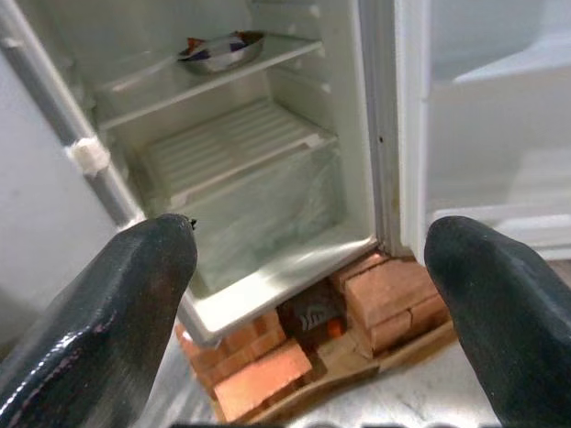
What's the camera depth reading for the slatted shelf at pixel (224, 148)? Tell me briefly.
Roughly 74.3cm.

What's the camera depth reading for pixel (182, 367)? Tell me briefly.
Roughly 93.1cm.

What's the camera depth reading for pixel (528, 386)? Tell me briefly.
Roughly 6.5cm.

